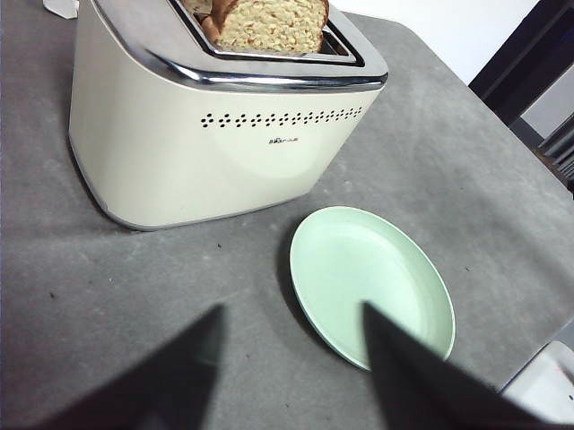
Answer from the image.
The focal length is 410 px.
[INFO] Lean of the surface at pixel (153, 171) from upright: 2 deg
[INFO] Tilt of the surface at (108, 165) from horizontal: 90 deg
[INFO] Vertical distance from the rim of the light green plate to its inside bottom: 2.0cm
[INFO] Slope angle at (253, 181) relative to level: 89 deg
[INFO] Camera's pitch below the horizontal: 43 deg
